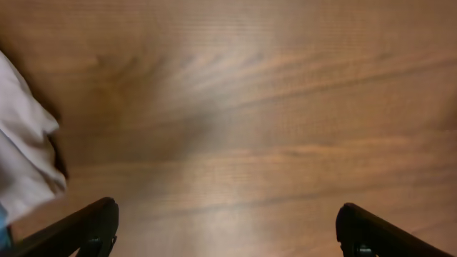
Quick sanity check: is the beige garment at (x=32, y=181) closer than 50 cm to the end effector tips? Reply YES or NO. YES.
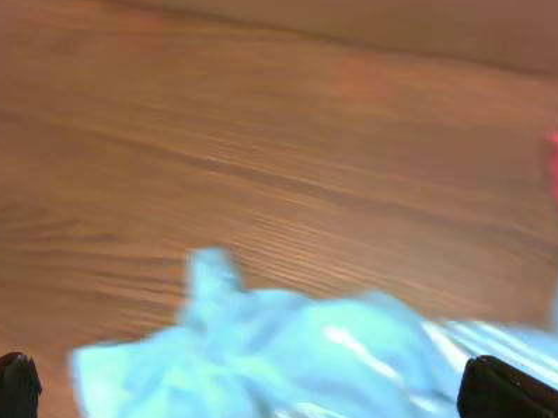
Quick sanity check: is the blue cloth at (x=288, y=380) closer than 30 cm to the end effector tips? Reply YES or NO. YES.
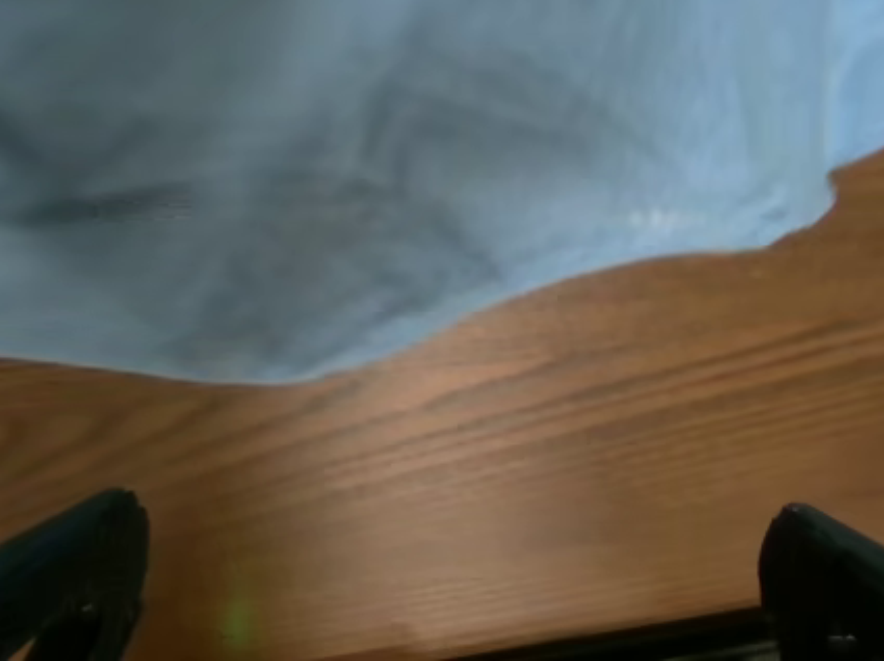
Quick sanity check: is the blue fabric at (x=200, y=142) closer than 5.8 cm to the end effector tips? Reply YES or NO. NO.
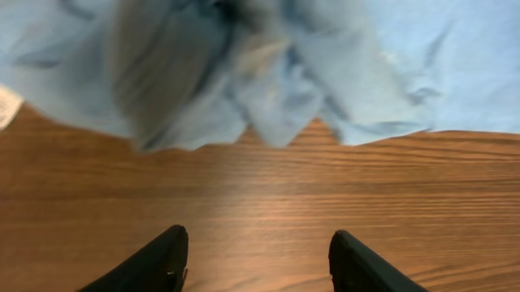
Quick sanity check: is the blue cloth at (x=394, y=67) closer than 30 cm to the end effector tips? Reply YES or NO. YES.
